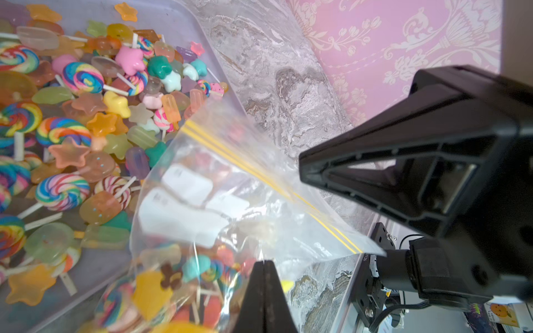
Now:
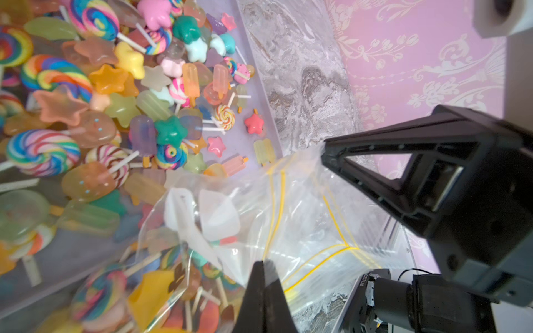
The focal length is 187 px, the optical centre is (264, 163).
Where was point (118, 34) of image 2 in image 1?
[104, 86]
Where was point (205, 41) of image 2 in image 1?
[177, 72]
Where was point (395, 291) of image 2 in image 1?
[396, 259]
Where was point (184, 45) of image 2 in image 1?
[160, 80]
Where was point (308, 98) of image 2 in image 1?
[284, 98]
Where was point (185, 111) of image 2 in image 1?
[170, 135]
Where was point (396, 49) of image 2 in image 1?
[363, 34]
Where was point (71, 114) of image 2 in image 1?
[77, 158]
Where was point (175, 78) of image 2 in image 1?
[157, 110]
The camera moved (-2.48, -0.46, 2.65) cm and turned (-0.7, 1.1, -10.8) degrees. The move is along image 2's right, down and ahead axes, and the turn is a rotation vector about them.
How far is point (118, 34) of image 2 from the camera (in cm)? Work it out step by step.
Match in image 1: (104, 86)
Lens distortion: small, but non-square pixels can throw off triangulation
Depth ≈ 13.1 cm
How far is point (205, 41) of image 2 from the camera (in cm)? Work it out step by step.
Match in image 1: (177, 72)
Lens distortion: small, but non-square pixels can throw off triangulation
Depth ≈ 18.9 cm
